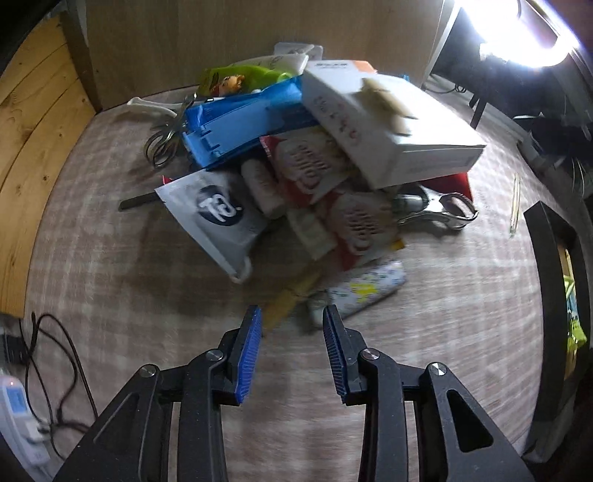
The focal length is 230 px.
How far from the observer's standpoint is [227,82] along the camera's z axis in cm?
18.7

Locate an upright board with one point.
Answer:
[259,41]

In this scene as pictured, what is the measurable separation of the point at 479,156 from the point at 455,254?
101mm

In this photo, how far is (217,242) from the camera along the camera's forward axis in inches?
5.43

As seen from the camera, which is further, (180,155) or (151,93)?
(151,93)

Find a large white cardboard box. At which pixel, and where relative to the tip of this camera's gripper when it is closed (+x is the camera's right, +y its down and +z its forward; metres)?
(389,122), offset (0.054, -0.107, -0.024)

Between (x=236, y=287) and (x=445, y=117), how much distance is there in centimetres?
21.3

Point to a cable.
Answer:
(63,352)

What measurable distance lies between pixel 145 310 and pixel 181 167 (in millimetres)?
138

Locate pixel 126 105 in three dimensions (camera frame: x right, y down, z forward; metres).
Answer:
(-0.271, -0.234, 0.235)

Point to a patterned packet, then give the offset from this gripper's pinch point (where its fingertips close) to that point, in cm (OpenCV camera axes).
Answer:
(360, 293), offset (4.7, -0.4, 2.6)

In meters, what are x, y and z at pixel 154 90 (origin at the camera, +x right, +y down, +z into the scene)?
(-0.217, -0.249, 0.239)

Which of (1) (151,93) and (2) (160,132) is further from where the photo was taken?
(1) (151,93)

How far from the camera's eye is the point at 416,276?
0.175 m

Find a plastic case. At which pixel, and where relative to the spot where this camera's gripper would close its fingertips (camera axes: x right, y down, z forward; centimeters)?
(237, 122), offset (-4.5, -13.8, 2.9)

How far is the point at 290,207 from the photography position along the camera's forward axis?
16.8 centimetres

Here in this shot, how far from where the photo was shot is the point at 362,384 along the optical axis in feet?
0.219

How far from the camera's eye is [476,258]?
0.188 metres

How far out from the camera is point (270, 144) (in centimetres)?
15.6

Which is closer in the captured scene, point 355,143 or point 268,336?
point 355,143

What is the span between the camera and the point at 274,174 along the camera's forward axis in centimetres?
16.6

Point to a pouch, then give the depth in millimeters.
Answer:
[219, 219], 146 millimeters

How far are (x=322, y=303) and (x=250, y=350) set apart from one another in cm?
7.6
